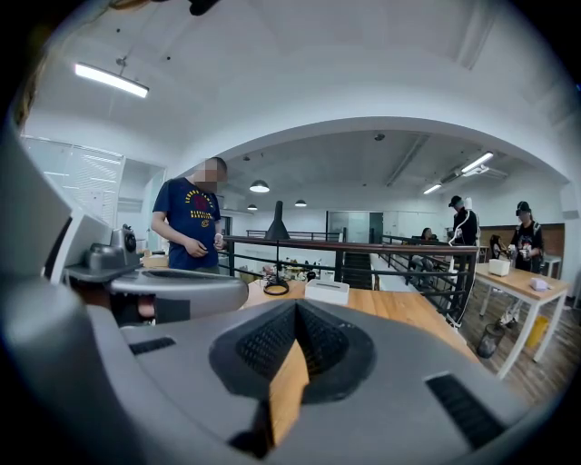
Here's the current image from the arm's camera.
camera-nearest of the point at column 395, row 147 and the point at column 386, row 128: the point at column 386, row 128
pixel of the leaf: not in view
